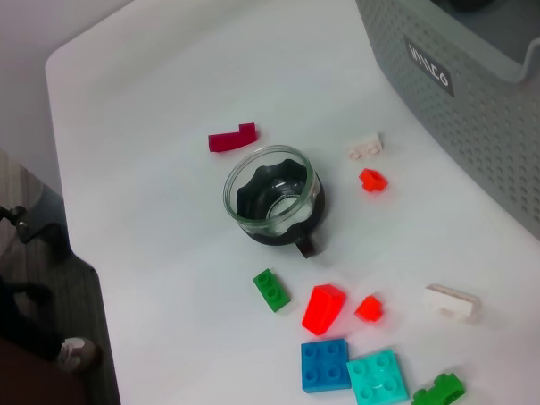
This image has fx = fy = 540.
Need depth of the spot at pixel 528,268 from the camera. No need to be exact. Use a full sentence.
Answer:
Looking through the camera, the spot at pixel 528,268 is about 0.35 m away.
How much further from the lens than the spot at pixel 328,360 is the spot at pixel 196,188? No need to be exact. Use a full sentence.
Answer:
How much farther the spot at pixel 196,188 is than the spot at pixel 328,360 from the camera: 0.16 m.
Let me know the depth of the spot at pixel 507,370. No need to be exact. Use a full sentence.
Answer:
The picture puts the spot at pixel 507,370 at a depth of 0.33 m.
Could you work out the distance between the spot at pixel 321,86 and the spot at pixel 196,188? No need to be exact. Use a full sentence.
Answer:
The direct distance between the spot at pixel 321,86 and the spot at pixel 196,188 works out to 0.16 m.
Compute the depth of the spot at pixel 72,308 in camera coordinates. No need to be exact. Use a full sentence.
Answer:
The distance from the camera to the spot at pixel 72,308 comes out to 1.61 m.
